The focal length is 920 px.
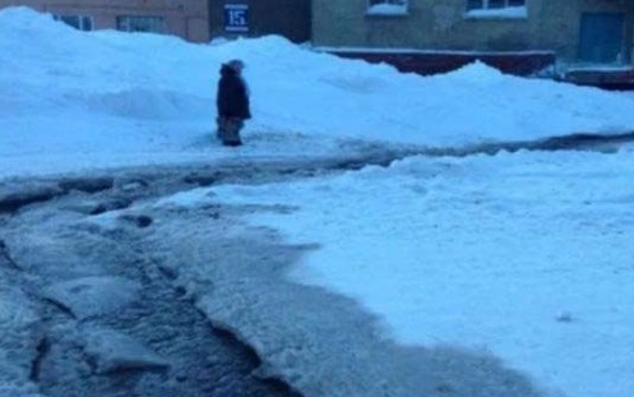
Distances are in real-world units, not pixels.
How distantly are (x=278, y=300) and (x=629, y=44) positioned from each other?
27.5 metres

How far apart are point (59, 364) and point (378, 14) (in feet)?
84.6

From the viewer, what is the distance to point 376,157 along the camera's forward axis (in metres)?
14.1

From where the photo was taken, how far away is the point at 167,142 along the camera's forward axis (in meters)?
14.4

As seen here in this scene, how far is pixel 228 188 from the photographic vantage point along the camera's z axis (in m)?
10.4

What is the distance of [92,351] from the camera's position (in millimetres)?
5757

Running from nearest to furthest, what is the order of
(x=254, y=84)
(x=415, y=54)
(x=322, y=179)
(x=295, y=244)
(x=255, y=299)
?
(x=255, y=299), (x=295, y=244), (x=322, y=179), (x=254, y=84), (x=415, y=54)

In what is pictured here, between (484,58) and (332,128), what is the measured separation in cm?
1449

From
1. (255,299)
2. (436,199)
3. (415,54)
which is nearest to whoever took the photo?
(255,299)

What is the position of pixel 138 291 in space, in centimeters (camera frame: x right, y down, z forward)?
(-135, 70, 697)

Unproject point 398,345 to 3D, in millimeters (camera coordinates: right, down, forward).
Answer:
(499, 897, 5599)

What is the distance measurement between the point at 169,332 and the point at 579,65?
27099 millimetres

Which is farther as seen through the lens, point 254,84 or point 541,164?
point 254,84

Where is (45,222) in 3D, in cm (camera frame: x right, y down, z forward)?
(-269, 24, 919)

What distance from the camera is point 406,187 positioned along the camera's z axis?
10.2 metres

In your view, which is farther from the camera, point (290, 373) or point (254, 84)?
point (254, 84)

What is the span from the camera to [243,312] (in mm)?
6384

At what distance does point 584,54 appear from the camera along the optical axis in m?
31.5

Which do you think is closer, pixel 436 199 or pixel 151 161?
pixel 436 199

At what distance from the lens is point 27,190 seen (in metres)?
10.7

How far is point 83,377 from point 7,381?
16.7 inches

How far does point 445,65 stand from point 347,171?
60.4ft

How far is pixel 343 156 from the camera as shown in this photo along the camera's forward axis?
1418 centimetres
